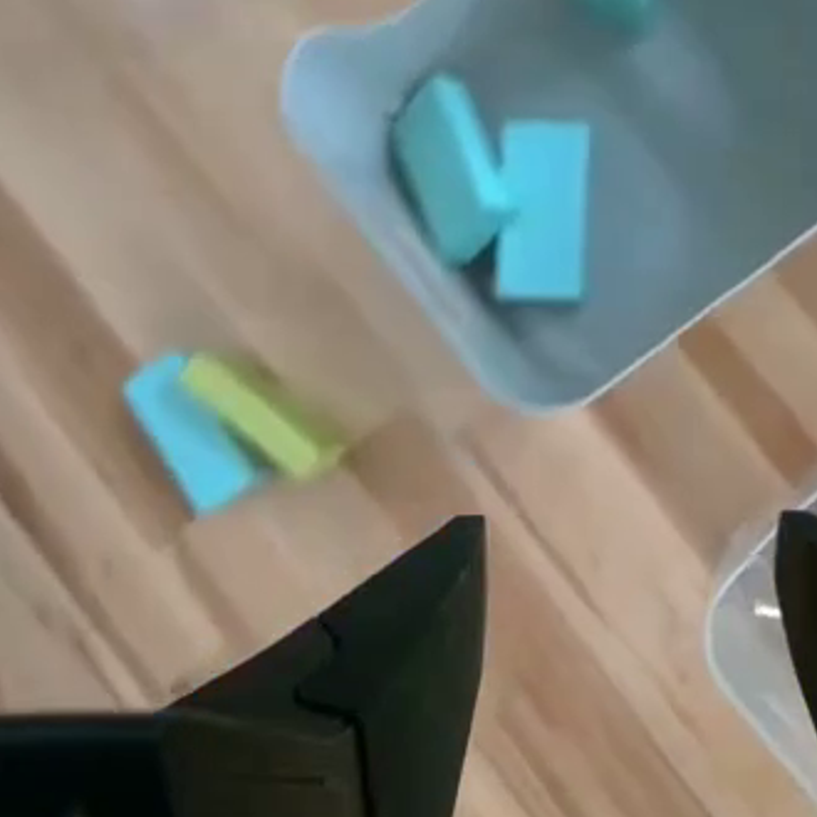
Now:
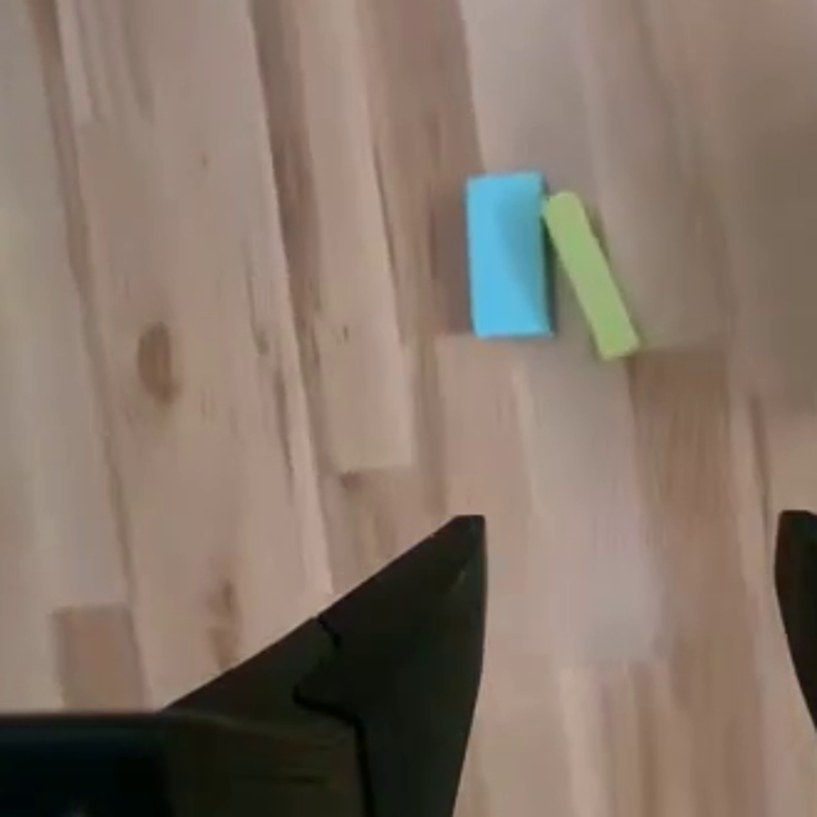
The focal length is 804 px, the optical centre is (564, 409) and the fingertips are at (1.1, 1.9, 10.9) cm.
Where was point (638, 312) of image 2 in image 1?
[328, 417]
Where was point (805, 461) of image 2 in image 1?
[532, 462]
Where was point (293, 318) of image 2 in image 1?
[58, 578]
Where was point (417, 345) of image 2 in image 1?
[174, 543]
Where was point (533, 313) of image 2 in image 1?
[236, 468]
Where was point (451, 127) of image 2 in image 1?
[99, 348]
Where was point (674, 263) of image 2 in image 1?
[334, 359]
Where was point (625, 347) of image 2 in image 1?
[312, 461]
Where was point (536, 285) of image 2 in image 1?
[225, 443]
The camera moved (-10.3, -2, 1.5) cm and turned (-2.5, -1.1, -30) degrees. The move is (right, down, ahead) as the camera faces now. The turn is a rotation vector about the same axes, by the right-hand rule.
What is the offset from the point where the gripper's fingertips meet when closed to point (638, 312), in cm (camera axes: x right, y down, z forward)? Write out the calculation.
In image 1: (328, 417)
Lens distortion: small
With the camera's turn undone = (328, 417) rotated by (2.5, 1.1, 30) degrees = (380, 269)
Shift in x = 380 - 638 = -258 px
Pixels from centre = 380 - 564 = -184 px
Depth = (focal length * move right - pixels from centre * move ahead) / shift = (804 * (-10.3) - (-184) * 1.5) / (-258) = (-8281.2 - (-276)) / (-258) = -8005.2 / (-258) = 31.0 cm
Right of the camera = (x - centre x) * depth / focal length = (638 - 564) * 31.0 / 804 = 2.9 cm
Down from the camera = (y - centre y) * depth / focal length = (312 - 409) * 31.0 / 804 = -3.7 cm
From the fingertips = (right, down, depth) - fingertips = (2.9, -3.7, 31.0) - (1.1, 1.9, 10.9) = (1.8, -5.6, 20.1) cm
Would closing now pinch that exact spot? no
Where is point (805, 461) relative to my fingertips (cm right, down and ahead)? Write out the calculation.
In image 1: (532, 462)
Lens distortion: small
With the camera's turn undone = (532, 462) rotated by (2.5, 1.1, 30) degrees = (534, 409)
Shift in x = 534 - 805 = -271 px
Pixels from centre = 534 - 564 = -30 px
Depth = (focal length * move right - pixels from centre * move ahead) / shift = (804 * (-10.3) - (-30) * 1.5) / (-271) = (-8281.2 - (-45)) / (-271) = -8236.2 / (-271) = 30.4 cm
Right of the camera = (x - centre x) * depth / focal length = (805 - 564) * 30.4 / 804 = 9.1 cm
Down from the camera = (y - centre y) * depth / focal length = (461 - 409) * 30.4 / 804 = 2.0 cm
From the fingertips = (right, down, depth) - fingertips = (9.1, 2.0, 30.4) - (1.1, 1.9, 10.9) = (8.0, 0.1, 19.5) cm
Would closing now pinch that exact spot? no
